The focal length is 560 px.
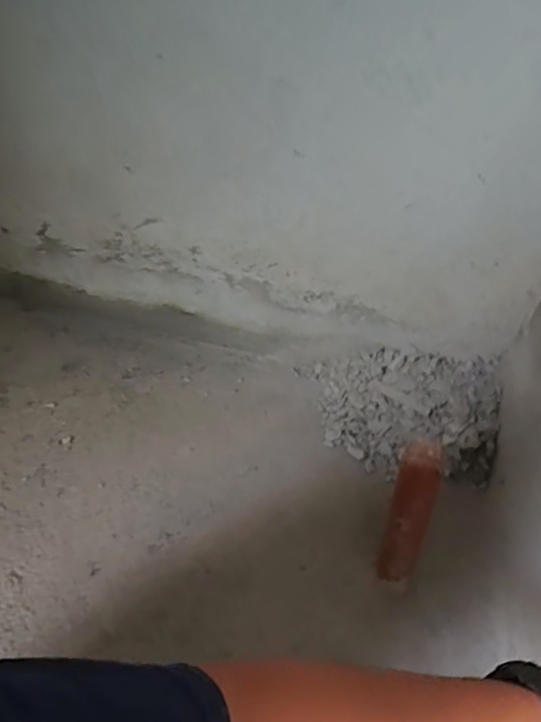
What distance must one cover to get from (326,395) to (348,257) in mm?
304

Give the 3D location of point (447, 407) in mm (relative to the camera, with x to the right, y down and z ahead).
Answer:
(358, 94, 1129)

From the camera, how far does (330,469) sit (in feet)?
3.524

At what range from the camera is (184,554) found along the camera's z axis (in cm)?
92.2

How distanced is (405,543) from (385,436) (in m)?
0.342

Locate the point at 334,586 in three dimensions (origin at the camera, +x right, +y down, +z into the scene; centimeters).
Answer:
(10.2, 36.1, 89.3)

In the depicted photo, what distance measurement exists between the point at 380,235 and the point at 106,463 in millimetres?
707

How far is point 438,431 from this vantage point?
1116mm

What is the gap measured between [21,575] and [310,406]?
0.643 meters

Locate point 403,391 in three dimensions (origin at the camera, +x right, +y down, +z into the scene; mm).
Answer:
(269, 61, 1130)

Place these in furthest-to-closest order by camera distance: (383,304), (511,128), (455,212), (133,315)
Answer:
1. (133,315)
2. (383,304)
3. (455,212)
4. (511,128)

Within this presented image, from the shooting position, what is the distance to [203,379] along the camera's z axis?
1.311 metres

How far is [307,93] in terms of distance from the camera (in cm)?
105.1

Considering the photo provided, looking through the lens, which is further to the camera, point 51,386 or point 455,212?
point 51,386

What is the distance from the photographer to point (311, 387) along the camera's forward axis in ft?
4.285

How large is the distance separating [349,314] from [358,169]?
0.312m

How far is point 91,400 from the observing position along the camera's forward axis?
48.80 inches

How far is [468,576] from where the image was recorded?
0.855 metres

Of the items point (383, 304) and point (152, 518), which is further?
point (383, 304)

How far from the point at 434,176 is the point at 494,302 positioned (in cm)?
29.3

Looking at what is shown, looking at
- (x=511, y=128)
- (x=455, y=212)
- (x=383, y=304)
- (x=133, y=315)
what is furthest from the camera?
(x=133, y=315)

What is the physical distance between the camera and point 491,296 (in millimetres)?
1150

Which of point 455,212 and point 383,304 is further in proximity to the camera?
point 383,304
